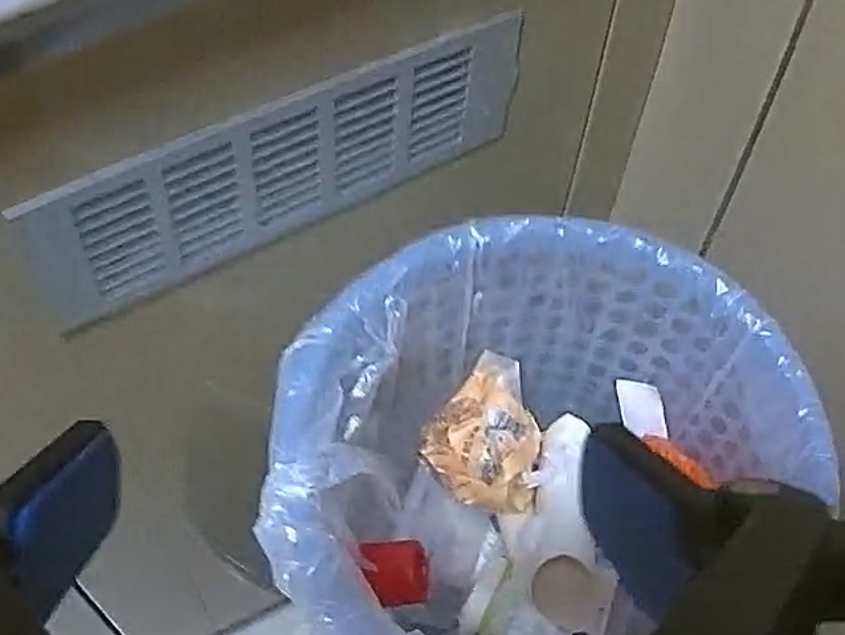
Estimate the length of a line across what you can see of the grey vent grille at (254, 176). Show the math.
Physical size ≈ 22.4 cm
Edges: (32, 274), (515, 63)
Apparent size = √((515 − 32)² + (274 − 63)²) = 527 px
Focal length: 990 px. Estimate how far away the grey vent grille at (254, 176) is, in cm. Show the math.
Depth = focal length × physical size ÷ apparent size = 990 × 22.4 ÷ 527 = 42.1 cm
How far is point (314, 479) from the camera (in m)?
0.39
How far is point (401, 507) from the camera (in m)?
0.47
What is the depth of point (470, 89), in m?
0.43
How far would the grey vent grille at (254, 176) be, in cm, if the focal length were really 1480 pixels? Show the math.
Depth = focal length × physical size ÷ apparent size = 1480 × 22.4 ÷ 527 = 62.9 cm
